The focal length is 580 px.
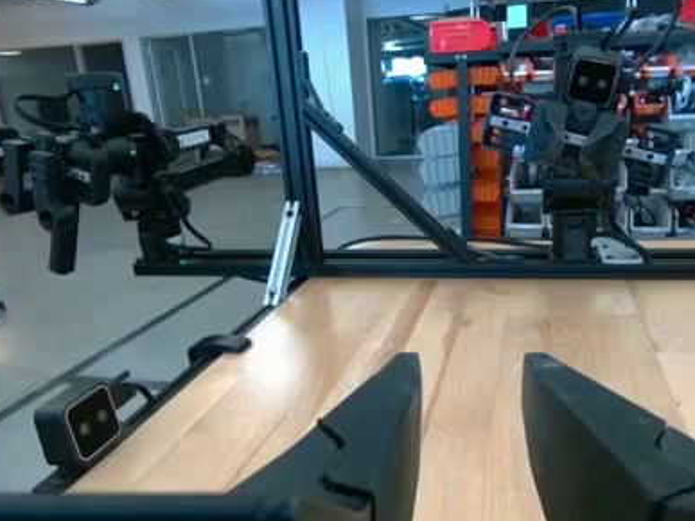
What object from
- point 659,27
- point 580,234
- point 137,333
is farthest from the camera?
point 137,333

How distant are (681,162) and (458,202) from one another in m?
0.962

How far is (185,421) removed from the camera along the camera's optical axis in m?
0.474

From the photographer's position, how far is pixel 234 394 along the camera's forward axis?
1.665ft

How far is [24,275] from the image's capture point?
13.574ft

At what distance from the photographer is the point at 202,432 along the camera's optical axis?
0.456 meters

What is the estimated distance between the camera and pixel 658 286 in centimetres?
64.3

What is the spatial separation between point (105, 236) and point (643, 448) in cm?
541.0

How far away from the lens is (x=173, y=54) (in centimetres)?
543.8

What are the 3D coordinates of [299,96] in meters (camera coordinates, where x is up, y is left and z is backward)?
(0.204, 0.058, -0.741)

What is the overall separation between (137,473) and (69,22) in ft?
19.552

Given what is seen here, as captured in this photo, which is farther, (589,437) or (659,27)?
(659,27)

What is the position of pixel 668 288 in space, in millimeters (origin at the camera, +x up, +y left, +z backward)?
(-32, -371, -634)

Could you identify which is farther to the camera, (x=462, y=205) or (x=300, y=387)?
(x=462, y=205)

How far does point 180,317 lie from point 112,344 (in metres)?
0.386

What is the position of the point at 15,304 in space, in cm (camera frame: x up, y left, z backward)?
(-25.7, 189.9, -356.0)

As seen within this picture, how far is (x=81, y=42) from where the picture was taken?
5472mm

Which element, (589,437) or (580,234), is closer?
(589,437)

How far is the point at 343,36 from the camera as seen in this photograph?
5.123 m

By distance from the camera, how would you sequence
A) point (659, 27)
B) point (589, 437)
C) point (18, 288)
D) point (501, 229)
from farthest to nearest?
point (18, 288), point (501, 229), point (659, 27), point (589, 437)

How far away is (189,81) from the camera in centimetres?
546.9

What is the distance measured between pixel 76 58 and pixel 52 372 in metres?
3.883

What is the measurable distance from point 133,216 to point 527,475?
672 mm
